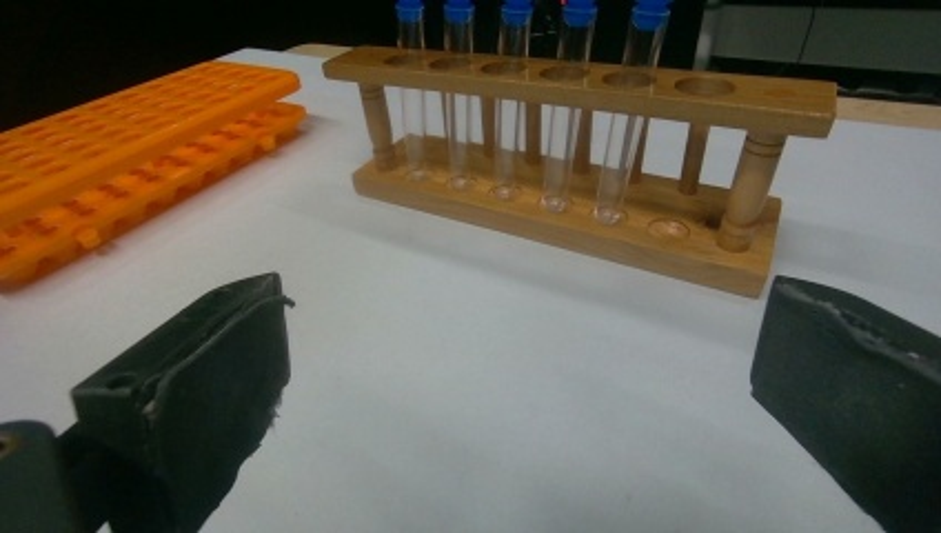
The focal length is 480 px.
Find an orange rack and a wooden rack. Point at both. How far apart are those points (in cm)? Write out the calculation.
Orange rack: at (103, 163), depth: about 28.4 cm
Wooden rack: at (693, 234), depth: about 23.2 cm
Difference in the image plane: about 32.9 cm
Depth difference = 28.4 - 23.2 = 5.2 cm
Straight-line distance = sqrt(difference in the image plane^2 + depth difference^2) = sqrt(32.9^2 + 5.2^2) = 33.3 cm
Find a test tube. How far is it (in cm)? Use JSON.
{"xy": [575, 29], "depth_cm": 20.5}
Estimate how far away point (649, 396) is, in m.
0.183
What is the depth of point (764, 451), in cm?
16.2
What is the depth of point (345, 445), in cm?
18.0
